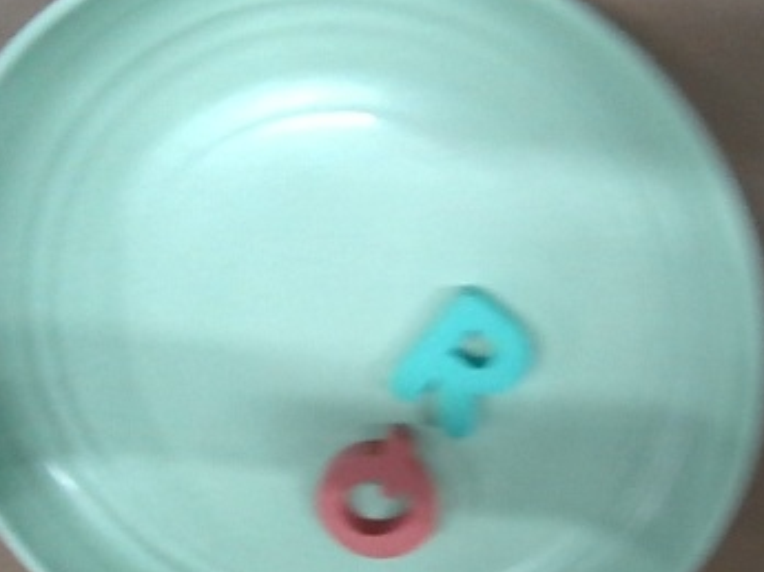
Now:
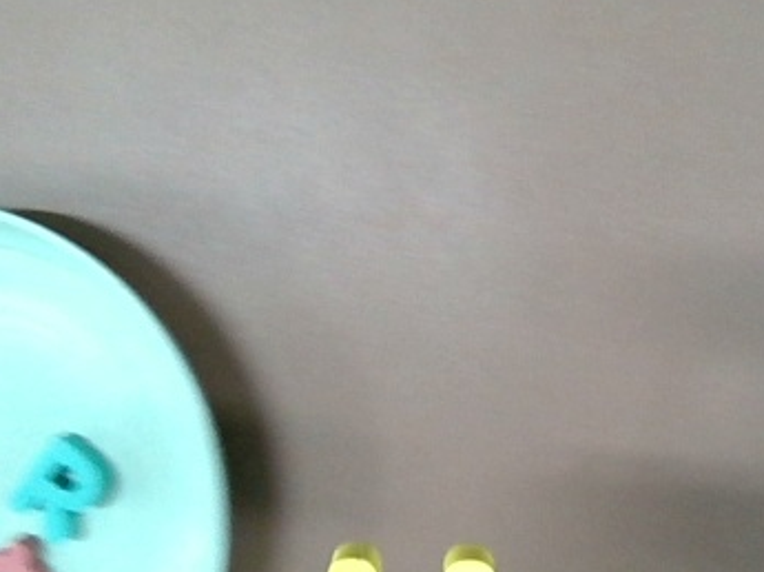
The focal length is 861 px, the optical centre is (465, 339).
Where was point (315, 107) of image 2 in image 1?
out of view
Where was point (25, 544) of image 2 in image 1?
[399, 438]
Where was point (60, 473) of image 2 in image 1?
[463, 342]
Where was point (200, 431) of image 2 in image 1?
[731, 281]
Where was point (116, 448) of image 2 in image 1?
[543, 305]
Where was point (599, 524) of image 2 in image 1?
out of view
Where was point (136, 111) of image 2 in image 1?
out of view
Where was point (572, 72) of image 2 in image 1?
out of view
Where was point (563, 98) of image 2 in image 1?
out of view
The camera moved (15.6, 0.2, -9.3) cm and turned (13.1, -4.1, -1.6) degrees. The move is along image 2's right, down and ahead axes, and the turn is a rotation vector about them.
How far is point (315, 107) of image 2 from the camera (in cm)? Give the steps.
Same point in image 1: out of view, so can't triangulate
Depth ≈ 28.0 cm
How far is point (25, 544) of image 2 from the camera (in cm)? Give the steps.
Same point in image 1: (399, 438)
Lens distortion: small
Corrected for the turn = (399, 438) rotated by (-13.1, 4.1, 1.6) degrees = (453, 645)
Parallax in x = 453 - 25 = 428 px
Pixels from centre = 453 - 465 = -12 px
Depth = (focal length · move right - pixels from centre · move ahead) / parallax = (861 · 15.6 - (-12) · (-9.3)) / 428 = (13431.6 - 111.6) / 428 = 13320 / 428 = 31.1 cm
